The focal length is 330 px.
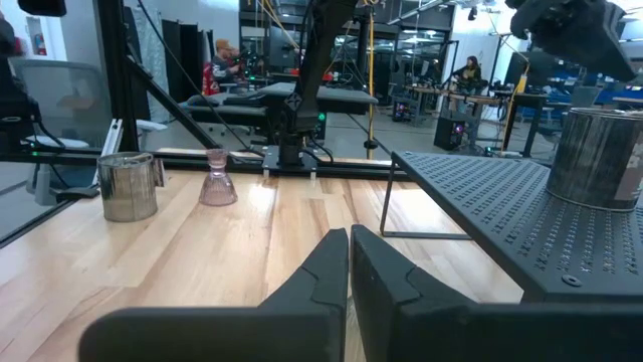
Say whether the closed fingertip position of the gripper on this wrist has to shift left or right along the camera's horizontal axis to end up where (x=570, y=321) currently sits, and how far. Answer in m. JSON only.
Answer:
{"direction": "right", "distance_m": 0.017}

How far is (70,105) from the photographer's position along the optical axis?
4.223 ft

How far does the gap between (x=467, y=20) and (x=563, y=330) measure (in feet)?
15.539

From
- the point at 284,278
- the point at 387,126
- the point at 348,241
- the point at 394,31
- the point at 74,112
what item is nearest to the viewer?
the point at 348,241

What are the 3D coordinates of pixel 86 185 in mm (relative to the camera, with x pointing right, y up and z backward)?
(-459, -6, -635)

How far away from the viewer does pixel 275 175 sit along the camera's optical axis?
73.8cm

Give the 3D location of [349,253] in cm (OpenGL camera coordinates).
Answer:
(0.8, -1.9, -8.7)

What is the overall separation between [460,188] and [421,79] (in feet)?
13.697

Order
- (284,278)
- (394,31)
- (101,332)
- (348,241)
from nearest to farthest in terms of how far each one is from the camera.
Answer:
(101,332) → (348,241) → (284,278) → (394,31)

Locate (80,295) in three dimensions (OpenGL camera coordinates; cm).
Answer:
(-25.1, -11.8, -33.8)

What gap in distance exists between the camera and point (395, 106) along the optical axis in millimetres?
4196

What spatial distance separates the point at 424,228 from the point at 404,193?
152mm

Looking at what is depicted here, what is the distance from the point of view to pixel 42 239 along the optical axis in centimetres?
43.0

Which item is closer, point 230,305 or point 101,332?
point 101,332

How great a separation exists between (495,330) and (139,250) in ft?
1.537

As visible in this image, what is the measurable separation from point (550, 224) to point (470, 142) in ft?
11.531

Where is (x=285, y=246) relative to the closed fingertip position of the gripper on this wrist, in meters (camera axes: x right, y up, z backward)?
(-0.059, -0.072, -0.350)

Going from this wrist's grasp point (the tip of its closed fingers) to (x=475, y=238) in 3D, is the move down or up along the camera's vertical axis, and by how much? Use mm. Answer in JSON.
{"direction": "down", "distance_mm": 25}

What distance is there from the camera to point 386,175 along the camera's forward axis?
759 mm

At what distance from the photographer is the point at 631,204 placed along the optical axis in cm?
30.6

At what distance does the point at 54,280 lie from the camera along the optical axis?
1.176 feet

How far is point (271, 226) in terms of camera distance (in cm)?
51.4

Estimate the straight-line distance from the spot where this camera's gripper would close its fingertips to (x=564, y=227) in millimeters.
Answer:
248

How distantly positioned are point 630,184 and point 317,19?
51.4cm

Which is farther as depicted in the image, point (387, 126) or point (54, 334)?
point (387, 126)

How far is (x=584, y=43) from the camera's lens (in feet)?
1.048

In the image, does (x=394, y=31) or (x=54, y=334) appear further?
(x=394, y=31)
